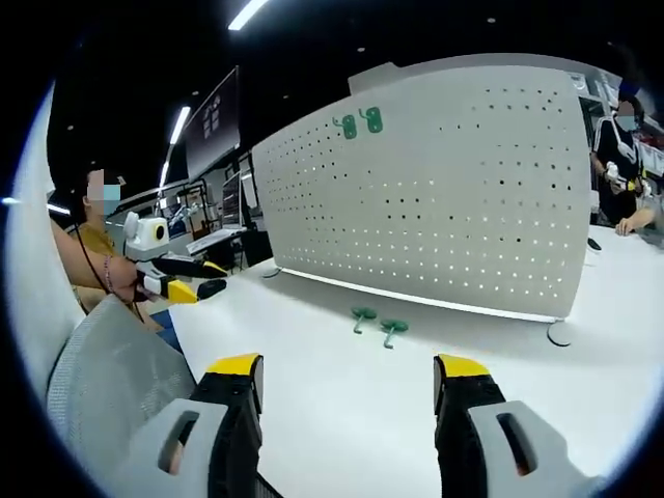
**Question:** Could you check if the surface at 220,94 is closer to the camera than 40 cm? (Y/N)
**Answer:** N

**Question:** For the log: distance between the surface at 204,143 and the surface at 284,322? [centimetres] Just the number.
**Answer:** 88.3

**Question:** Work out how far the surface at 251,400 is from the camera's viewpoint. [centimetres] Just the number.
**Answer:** 6.6

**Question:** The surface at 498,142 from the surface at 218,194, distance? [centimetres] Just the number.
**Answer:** 517.3

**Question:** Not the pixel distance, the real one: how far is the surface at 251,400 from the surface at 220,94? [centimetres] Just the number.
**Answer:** 98.9

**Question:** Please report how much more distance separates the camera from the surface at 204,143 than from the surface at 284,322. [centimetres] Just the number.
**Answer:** 36.1

